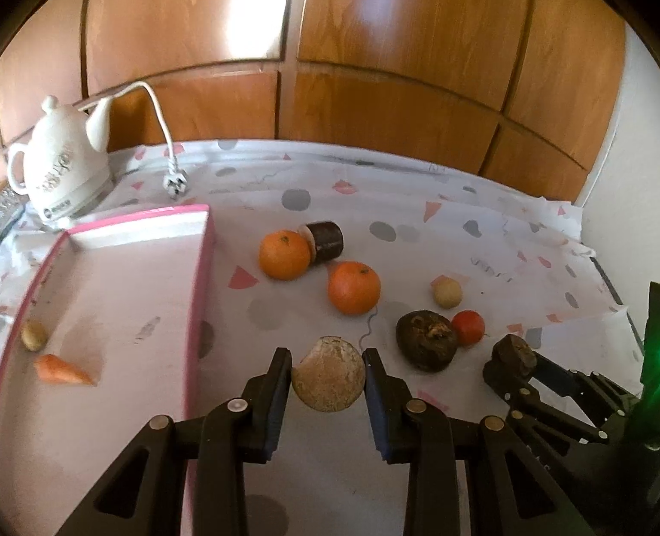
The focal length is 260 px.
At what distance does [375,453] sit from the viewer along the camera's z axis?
4.81 inches

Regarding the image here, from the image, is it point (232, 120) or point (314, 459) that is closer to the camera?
point (314, 459)

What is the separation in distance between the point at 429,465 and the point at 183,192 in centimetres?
35.2

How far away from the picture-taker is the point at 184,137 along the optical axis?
13.88 inches

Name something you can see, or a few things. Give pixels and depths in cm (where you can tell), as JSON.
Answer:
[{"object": "small potato", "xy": [34, 335]}, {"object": "white kettle", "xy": [63, 175]}, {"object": "red tomato", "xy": [468, 328], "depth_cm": 18.2}, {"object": "wall", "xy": [641, 158]}, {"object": "dark cylindrical jar", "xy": [325, 240], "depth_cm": 21.2}, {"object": "small pale round fruit", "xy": [448, 292], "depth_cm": 21.3}]

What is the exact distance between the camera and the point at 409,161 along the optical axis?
0.41 m

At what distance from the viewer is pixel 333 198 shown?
28.3 centimetres

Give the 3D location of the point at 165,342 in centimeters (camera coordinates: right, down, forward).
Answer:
(-11.1, 4.8, 14.7)

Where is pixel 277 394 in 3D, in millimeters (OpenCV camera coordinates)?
(-18, 43, 82)

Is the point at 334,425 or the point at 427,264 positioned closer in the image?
the point at 334,425

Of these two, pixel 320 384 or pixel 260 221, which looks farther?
pixel 260 221

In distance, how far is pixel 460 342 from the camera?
0.604 ft

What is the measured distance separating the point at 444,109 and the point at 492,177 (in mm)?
183

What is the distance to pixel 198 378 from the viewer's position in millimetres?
136

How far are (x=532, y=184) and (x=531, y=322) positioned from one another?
418 mm

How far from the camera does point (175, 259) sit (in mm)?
201

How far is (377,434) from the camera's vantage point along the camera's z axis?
7.1 centimetres

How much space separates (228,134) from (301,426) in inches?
16.36
